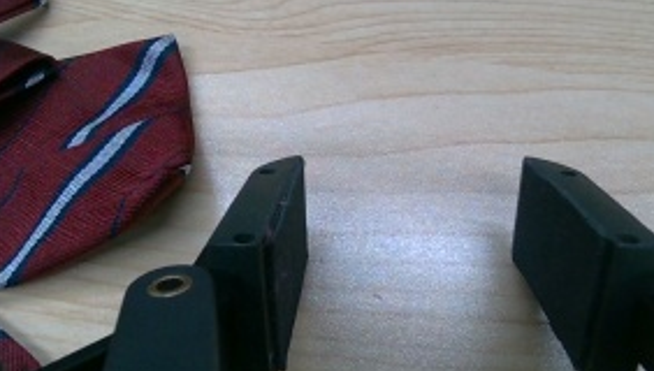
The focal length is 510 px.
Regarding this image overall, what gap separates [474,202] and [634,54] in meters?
0.068

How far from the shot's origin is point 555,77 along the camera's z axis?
0.427 ft

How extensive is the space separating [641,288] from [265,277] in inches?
2.02

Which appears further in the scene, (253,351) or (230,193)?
(230,193)

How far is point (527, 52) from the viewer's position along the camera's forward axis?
13.5cm

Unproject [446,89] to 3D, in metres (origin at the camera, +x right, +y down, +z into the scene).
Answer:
(0.032, -0.025, 0.131)

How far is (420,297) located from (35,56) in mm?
107

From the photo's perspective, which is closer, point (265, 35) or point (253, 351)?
point (253, 351)

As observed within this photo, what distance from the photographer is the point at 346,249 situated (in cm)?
11.1

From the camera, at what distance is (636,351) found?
6.6 cm

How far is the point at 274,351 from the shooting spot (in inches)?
2.94

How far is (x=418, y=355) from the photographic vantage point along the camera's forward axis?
9.9 cm

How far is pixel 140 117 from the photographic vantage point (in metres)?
0.125

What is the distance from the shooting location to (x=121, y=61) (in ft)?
0.443

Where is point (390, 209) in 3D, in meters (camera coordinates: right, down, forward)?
(0.015, 0.006, 0.115)

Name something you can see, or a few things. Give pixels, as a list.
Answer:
- bow tie (8, 156)

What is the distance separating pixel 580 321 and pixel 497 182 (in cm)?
5.1

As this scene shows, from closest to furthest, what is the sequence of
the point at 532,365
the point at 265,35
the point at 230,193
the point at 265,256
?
1. the point at 265,256
2. the point at 532,365
3. the point at 230,193
4. the point at 265,35
